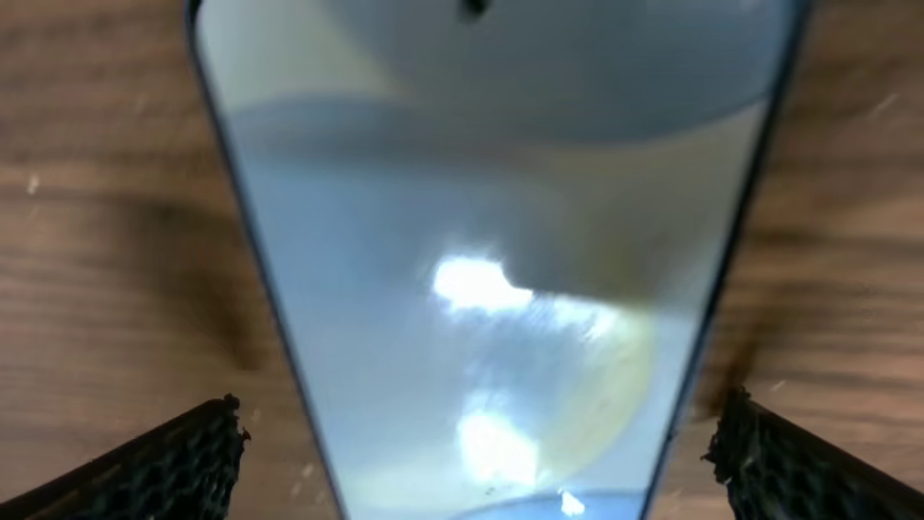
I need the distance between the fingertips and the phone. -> 0.058 m
